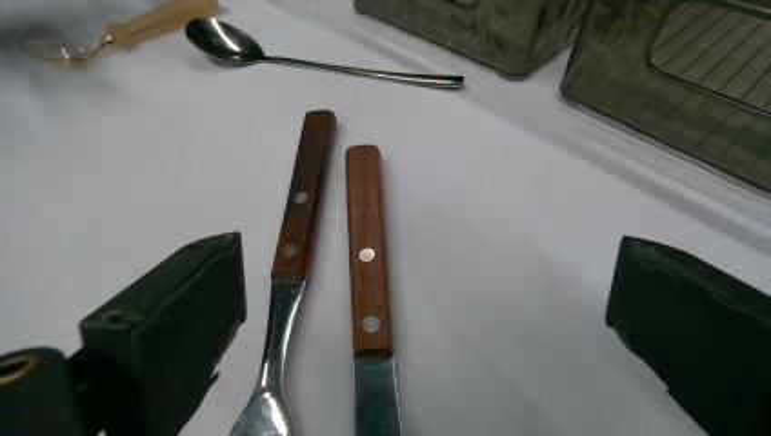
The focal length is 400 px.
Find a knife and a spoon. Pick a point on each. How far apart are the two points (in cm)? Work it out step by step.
Knife: at (364, 273), depth: about 14.2 cm
Spoon: at (215, 37), depth: about 25.3 cm
Gap across the image: about 17.0 cm
Depth gap = 25.3 - 14.2 = 11.1 cm
Straight-line distance = sqrt(gap across the image^2 + depth gap^2) = sqrt(17.0^2 + 11.1^2) = 20.3 cm
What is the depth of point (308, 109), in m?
0.221
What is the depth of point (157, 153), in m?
0.208
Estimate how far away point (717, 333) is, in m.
0.065
